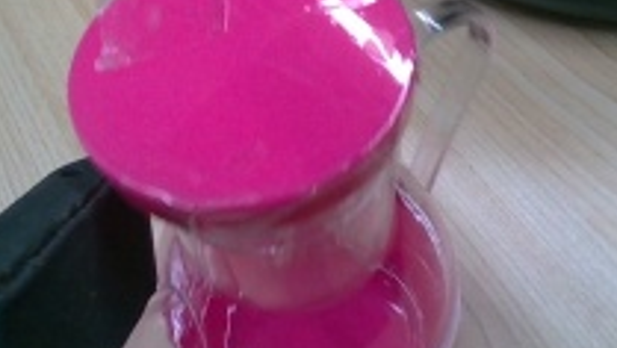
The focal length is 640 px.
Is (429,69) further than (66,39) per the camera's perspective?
No

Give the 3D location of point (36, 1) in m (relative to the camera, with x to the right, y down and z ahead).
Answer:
(-0.107, -0.069, 0.261)

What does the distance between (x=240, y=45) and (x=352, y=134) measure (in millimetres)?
18

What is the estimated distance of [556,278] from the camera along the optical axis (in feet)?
0.589

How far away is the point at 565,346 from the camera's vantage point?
0.170 metres

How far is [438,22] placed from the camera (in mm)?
228

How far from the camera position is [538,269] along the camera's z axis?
182mm

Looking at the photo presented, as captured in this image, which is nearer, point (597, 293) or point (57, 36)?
point (597, 293)

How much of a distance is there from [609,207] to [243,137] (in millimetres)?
154

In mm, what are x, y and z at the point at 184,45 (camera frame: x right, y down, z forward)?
(-15, -15, 78)

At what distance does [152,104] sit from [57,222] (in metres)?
0.017

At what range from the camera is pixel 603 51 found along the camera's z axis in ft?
0.716

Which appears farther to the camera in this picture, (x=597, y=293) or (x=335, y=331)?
(x=597, y=293)

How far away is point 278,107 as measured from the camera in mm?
72

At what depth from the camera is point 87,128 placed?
7.4 centimetres

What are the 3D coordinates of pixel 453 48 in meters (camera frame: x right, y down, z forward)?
(0.052, -0.045, 0.223)

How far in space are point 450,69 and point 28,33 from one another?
0.527ft

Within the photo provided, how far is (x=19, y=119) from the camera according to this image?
0.230m

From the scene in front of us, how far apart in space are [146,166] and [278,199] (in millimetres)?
15

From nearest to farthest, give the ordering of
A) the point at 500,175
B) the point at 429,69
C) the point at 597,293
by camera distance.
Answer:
the point at 597,293
the point at 500,175
the point at 429,69

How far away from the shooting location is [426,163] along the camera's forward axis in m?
0.201

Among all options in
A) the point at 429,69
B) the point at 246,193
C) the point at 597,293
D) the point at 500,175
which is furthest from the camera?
the point at 429,69
